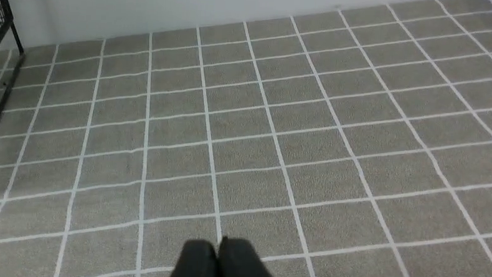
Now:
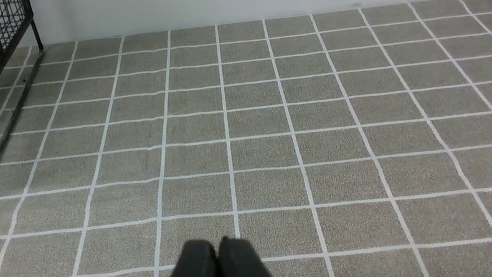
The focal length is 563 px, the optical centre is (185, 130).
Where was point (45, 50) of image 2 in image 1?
[25, 53]
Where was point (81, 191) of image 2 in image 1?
[63, 195]
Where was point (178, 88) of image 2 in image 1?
[160, 90]
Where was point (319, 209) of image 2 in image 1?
[300, 210]
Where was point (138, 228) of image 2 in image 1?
[120, 231]
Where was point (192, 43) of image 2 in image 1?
[173, 46]
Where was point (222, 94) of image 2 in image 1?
[204, 96]
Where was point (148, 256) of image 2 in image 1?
[130, 259]
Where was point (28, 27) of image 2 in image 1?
[8, 30]
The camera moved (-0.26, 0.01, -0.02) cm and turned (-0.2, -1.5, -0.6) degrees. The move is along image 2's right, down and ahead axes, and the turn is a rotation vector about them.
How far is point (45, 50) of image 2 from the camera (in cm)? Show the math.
Match in image 1: (25, 53)
Lens distortion: small
With the camera's turn undone = (25, 53) rotated by (0.2, 1.5, 0.6) degrees = (42, 50)
Shift in x = 42 - 45 = -3 px, too small to triangulate
Depth: about 57.9 cm
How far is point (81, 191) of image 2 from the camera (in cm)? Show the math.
Match in image 1: (63, 195)
Lens distortion: small
With the camera's turn undone = (63, 195) rotated by (0.2, 1.5, 0.6) degrees = (78, 191)
Shift in x = 78 - 81 = -3 px, too small to triangulate
Depth: about 39.9 cm
